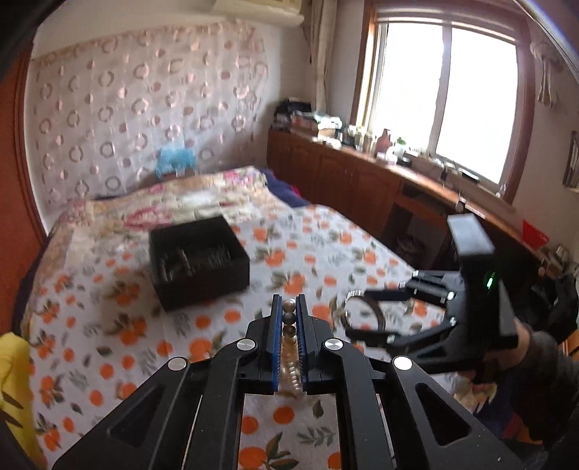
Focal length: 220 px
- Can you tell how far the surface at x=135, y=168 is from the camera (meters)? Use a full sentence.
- The surface at x=135, y=168 is at a depth of 1.546 m.
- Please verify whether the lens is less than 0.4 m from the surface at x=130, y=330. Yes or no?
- yes
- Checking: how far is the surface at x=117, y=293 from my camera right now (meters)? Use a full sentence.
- In camera coordinates, the surface at x=117, y=293 has a depth of 0.254 m.
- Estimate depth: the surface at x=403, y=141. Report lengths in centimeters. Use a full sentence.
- The surface at x=403, y=141 lies at roughly 136.3 cm from the camera.
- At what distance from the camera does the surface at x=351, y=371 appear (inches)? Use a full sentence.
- From the lens, the surface at x=351, y=371 is about 2.4 in away.
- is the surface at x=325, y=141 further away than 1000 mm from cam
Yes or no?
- yes
